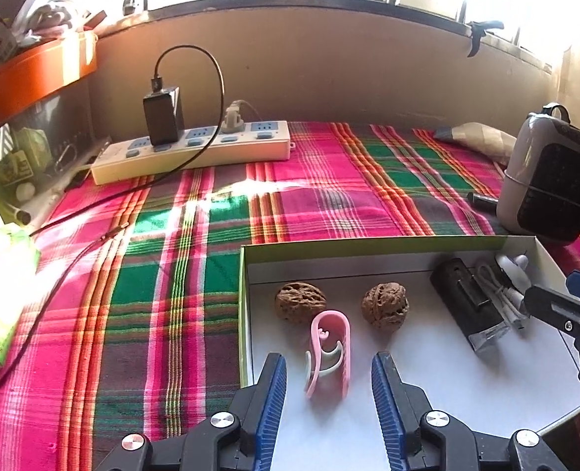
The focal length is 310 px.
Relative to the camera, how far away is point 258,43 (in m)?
0.44

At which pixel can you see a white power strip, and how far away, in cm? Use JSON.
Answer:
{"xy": [193, 152], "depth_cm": 33.4}

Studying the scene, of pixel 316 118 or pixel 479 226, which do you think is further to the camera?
pixel 316 118

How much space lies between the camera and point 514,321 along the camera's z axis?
0.559 feet

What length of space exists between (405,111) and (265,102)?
254 mm

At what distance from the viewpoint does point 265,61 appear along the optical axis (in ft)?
1.50

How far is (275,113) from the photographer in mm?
508

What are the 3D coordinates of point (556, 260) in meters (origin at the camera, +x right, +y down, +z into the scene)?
(0.278, 0.014, 0.230)

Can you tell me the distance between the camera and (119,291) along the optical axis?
0.20m

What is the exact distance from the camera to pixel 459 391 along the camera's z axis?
141mm

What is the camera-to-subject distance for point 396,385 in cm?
8.4

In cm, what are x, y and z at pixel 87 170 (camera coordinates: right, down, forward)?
(-29.9, -10.7, 37.3)

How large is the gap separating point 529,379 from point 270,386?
17.9 cm

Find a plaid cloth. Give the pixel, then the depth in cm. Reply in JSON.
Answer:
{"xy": [169, 263], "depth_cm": 22.4}

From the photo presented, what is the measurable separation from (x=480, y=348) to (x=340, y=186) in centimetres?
20.6

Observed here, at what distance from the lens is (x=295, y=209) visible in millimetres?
274

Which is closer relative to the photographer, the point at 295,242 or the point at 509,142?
the point at 295,242

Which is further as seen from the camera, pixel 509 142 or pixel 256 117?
pixel 256 117

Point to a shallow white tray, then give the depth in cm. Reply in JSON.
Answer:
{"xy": [426, 258], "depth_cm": 20.4}

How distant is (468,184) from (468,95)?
0.949 ft

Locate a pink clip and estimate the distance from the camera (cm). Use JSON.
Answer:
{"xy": [330, 352], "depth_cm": 15.5}
